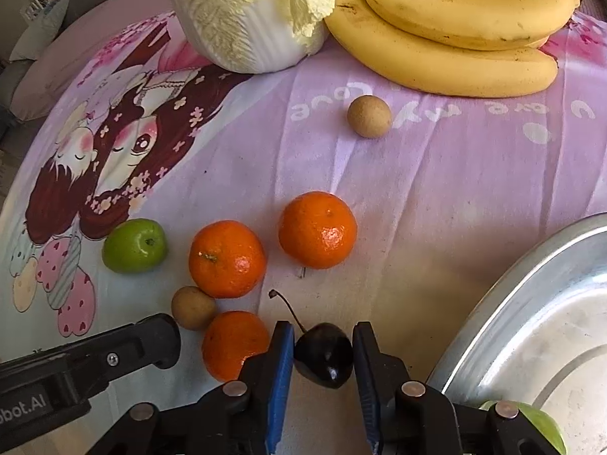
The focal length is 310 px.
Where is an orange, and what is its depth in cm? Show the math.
Pixel: (318, 224)
Endpoints: (285, 207), (350, 251)
Span in pixels = √((350 - 285)² + (251 - 207)²) = 78 px
Physical span ≈ 3.6 cm
Distance = focal length × physical span / span in pixels = 310 × 3.6 / 78 = 14.3 cm
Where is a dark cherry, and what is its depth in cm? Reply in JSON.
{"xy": [323, 351], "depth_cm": 11.7}
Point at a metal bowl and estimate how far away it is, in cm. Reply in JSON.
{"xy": [531, 338], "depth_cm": 11.6}
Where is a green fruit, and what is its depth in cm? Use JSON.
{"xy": [135, 246], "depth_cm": 16.4}
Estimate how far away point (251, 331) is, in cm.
13.4
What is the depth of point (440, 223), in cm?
14.5
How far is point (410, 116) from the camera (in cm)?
17.0
